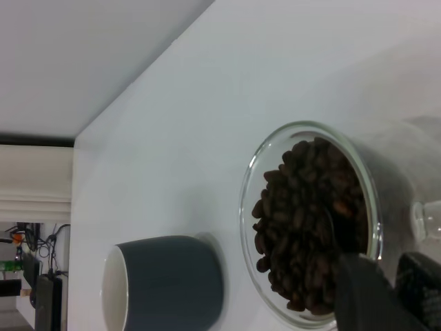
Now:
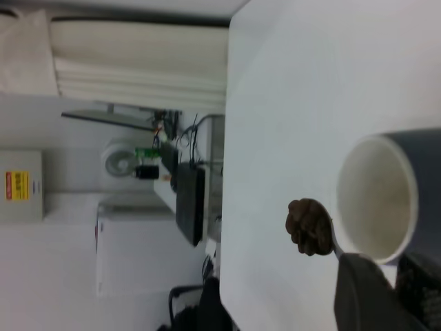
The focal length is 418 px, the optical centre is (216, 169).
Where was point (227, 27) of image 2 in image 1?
[72, 147]
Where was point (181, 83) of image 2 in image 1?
[25, 198]
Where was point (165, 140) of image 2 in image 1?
[27, 251]
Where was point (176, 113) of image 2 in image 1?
[37, 224]
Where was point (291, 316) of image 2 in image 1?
out of view
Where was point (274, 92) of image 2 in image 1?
[102, 206]
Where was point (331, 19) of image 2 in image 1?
[131, 153]
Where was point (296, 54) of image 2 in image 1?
[114, 177]
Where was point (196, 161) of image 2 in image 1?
[54, 271]
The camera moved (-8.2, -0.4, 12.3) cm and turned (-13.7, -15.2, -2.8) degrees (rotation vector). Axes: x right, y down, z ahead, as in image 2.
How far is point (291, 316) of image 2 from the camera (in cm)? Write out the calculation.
Same point in image 1: out of view, so can't triangulate
Depth by eye ≈ 54.8 cm
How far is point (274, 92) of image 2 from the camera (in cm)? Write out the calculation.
Same point in image 1: (102, 206)
Lens distortion: small
Corrected for the turn = (102, 206) rotated by (13.7, 15.2, 2.8) degrees = (216, 103)
Shift in x = 216 - 274 = -58 px
Pixels from centre = 216 - 216 = 0 px
Depth = (focal length × move right - pixels from centre × move ahead) / shift = (418 × (-8.2) - 0 × 12.3) / (-58) = (-3427.6 - 0) / (-58) = -3427.6 / (-58) = 59.1 cm
